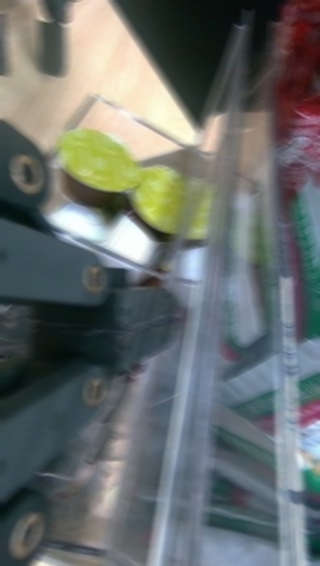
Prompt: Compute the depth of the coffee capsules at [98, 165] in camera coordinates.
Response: Approximately 0.206 m

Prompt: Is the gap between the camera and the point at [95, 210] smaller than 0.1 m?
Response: No

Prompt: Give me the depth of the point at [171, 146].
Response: Approximately 0.265 m

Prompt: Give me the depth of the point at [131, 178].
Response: Approximately 0.216 m

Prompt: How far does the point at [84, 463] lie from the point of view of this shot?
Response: Approximately 0.165 m

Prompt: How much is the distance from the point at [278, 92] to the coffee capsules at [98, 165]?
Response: Approximately 0.111 m

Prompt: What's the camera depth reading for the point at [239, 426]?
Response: Approximately 0.072 m

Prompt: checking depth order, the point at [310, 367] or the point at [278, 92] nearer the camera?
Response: The point at [310, 367]

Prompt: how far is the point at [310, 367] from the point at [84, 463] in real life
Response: Approximately 0.131 m

